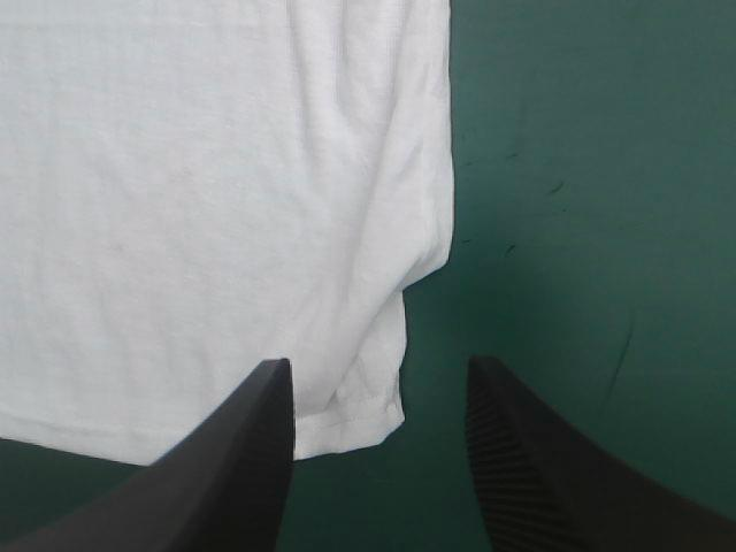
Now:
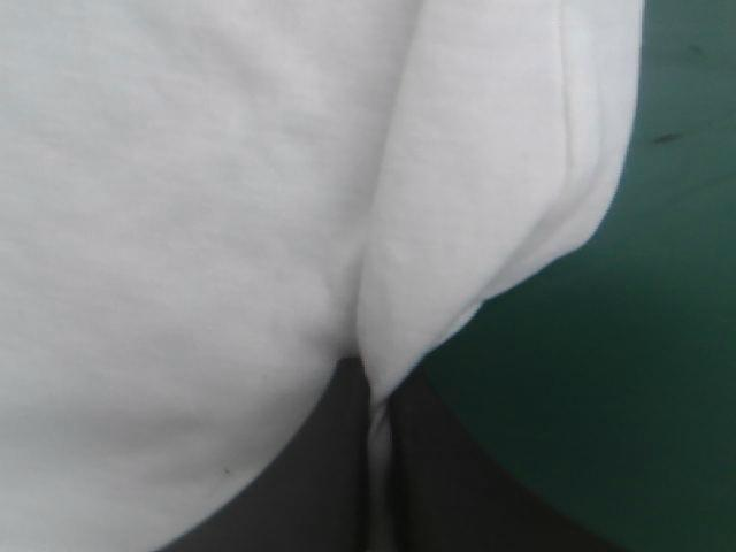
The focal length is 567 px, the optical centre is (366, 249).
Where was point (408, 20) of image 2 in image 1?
[378, 195]
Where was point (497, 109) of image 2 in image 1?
[403, 226]
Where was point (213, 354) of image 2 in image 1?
[294, 321]
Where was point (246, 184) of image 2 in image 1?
[316, 251]
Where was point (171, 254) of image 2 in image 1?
[284, 277]
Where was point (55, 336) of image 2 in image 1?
[232, 309]
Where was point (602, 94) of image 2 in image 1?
[441, 223]
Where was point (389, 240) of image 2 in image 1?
[366, 272]
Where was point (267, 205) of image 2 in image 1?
[323, 259]
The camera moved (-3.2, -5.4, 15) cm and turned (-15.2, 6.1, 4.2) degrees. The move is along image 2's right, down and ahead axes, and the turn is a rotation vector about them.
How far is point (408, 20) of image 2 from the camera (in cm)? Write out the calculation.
Match in image 1: (378, 195)
Lens distortion: small
Without the rotation = (378, 195) rotated by (15.2, -6.1, -4.2) degrees = (306, 36)
Shift in x = 306 - 408 = -102 px
Pixels from centre = 306 - 366 = -60 px
Depth = (focal length * move right - pixels from centre * move ahead) / shift = (567 * (-3.2) - (-60) * 15) / (-102) = (-1814.4 - (-900)) / (-102) = -914.4 / (-102) = 9.0 cm
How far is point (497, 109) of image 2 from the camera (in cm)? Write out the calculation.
Match in image 1: (403, 226)
Lens distortion: small
Without the rotation = (403, 226) rotated by (15.2, -6.1, -4.2) degrees = (335, 70)
Shift in x = 335 - 497 = -162 px
Pixels from centre = 335 - 366 = -31 px
Depth = (focal length * move right - pixels from centre * move ahead) / shift = (567 * (-3.2) - (-31) * 15) / (-162) = (-1814.4 - (-465)) / (-162) = -1349.4 / (-162) = 8.3 cm
